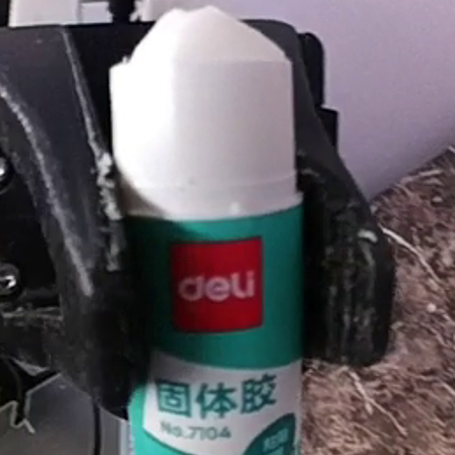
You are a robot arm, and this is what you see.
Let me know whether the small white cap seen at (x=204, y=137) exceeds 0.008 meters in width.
Yes
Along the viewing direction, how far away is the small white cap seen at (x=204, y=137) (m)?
About 0.061 meters
